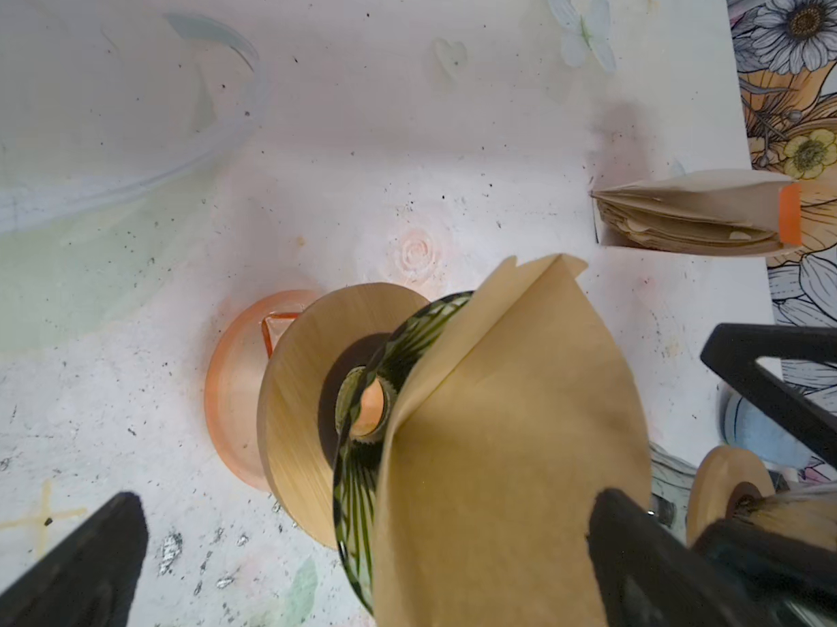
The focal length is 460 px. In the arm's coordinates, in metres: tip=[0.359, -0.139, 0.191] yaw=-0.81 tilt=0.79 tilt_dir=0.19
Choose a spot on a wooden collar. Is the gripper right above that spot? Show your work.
Wooden collar: at (299, 402)
Spot straight below the gripper: (257, 448)
Gap right in the image ≈ 0.015 m
Gap up in the image ≈ 0.014 m
Image right, in the arm's axes = (cos(yaw), sin(yaw)) = (cos(-0.81), sin(-0.81)) = (0.689, -0.724)
Image up, in the arm's axes = (-sin(yaw), cos(yaw)) = (0.724, 0.689)
Move = gap right × image right + gap up × image up = 0.015 × (0.689, -0.724) + 0.014 × (0.724, 0.689) = (0.020, -0.001) m
New position = tip + move = (0.359, -0.139) + (0.020, -0.001) = (0.379, -0.140) m
Distance to move = √(0.020² + (-0.001)²) = 0.02002 m
Lined up (within 0.02 m)? 0.02002 ≥ 0.02, so no
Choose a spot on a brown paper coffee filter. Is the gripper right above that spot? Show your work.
Brown paper coffee filter: at (498, 467)
Spot straight below the gripper: (257, 448)
Gap right in the image ≈ 0.067 m
Gap up in the image ≈ -0.004 m
Image right, in the arm's axes = (cos(yaw), sin(yaw)) = (cos(-0.81), sin(-0.81)) = (0.689, -0.724)
Image up, in the arm's axes = (-sin(yaw), cos(yaw)) = (0.724, 0.689)
Move = gap right × image right + gap up × image up = 0.067 × (0.689, -0.724) + (-0.004) × (0.724, 0.689) = (0.043, -0.051) m
New position = tip + move = (0.359, -0.139) + (0.043, -0.051) = (0.402, -0.190) m
Distance to move = √(0.043² + (-0.051)²) = 0.067 m
Lined up (within 0.02 m)? 0.067 ≥ 0.02, so no
